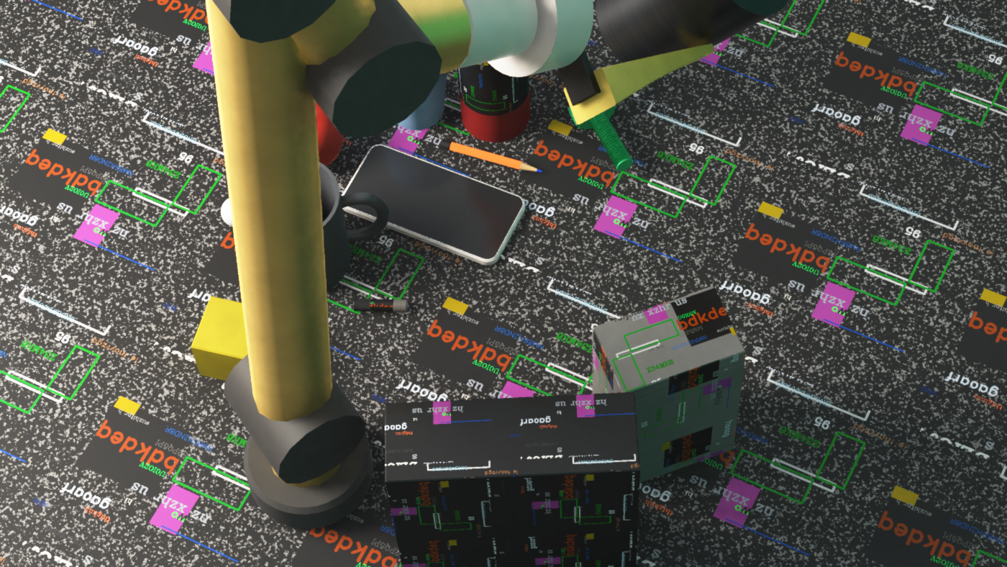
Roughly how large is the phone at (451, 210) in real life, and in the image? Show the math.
Physical span ≈ 14.7 cm
Opposite edges: (354, 173), (511, 234)
Span in the image = √((511 - 354)² + (234 - 173)²) = 168 px
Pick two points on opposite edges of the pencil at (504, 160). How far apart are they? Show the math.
Physical span ≈ 9.1 cm
Opposite edges: (440, 143), (541, 171)
Span in the image = √((541 - 440)² + (171 - 143)²) = 105 px
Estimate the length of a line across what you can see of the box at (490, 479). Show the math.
Physical span ≈ 17.5 cm
Opposite edges: (385, 479), (639, 479)
Span in the image = 639 - 385 = 254 px
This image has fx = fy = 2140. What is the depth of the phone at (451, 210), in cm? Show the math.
Distance = focal length · physical span / span in the image = 2140 · 14.7 / 168 = 187.2 cm
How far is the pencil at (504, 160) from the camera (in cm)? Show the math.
Distance = focal length · physical span / span in the image = 2140 · 9.1 / 105 = 185.5 cm
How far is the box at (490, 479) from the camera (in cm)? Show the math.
Distance = focal length · physical span / span in the image = 2140 · 17.5 / 254 = 147.4 cm
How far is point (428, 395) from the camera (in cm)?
172.4
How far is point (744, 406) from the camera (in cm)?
170.8
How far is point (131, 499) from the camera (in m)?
1.69
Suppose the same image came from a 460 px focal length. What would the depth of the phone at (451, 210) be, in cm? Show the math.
Distance = focal length · physical span / span in the image = 460 · 14.7 / 168 = 40.2 cm
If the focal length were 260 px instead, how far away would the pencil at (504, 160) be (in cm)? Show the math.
Distance = focal length · physical span / span in the image = 260 · 9.1 / 105 = 22.5 cm
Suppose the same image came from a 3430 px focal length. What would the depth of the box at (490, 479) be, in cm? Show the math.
Distance = focal length · physical span / span in the image = 3430 · 17.5 / 254 = 236.3 cm
